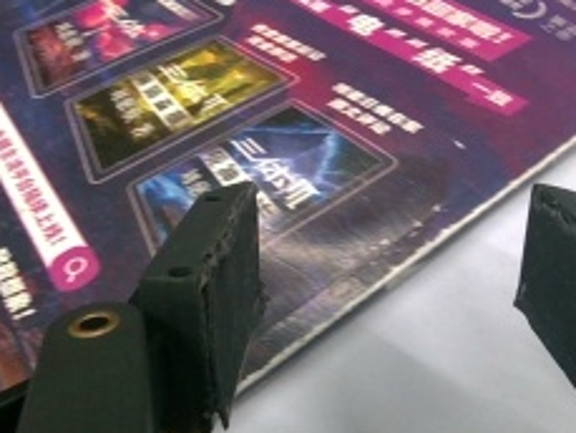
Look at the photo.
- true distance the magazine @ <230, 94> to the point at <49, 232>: 7.0 cm
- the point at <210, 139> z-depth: 17.2 cm
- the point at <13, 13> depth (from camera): 22.1 cm
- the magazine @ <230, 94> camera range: 18.4 cm
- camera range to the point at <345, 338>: 13.4 cm
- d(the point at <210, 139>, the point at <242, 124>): 1.1 cm
